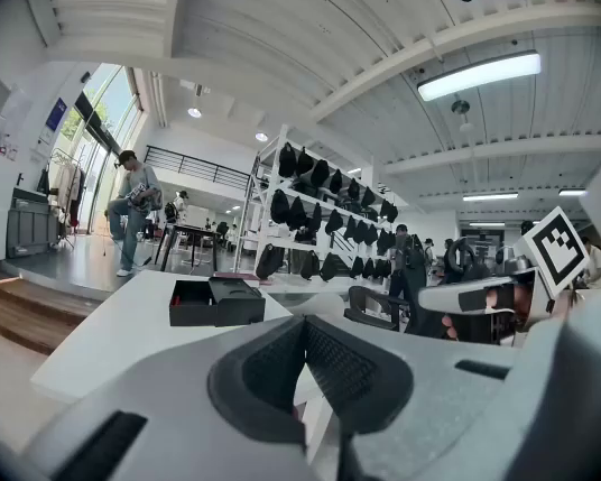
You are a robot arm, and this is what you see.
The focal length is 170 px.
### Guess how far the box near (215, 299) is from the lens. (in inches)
The box near (215, 299) sits about 16.6 inches away.

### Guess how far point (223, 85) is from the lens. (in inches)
Point (223, 85) sits about 54.1 inches away.

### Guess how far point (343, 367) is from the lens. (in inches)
Point (343, 367) sits about 2.7 inches away.

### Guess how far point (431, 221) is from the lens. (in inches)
Point (431, 221) sits about 182.5 inches away.

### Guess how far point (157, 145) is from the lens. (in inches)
Point (157, 145) sits about 178.0 inches away.

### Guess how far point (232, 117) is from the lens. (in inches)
Point (232, 117) sits about 202.3 inches away.

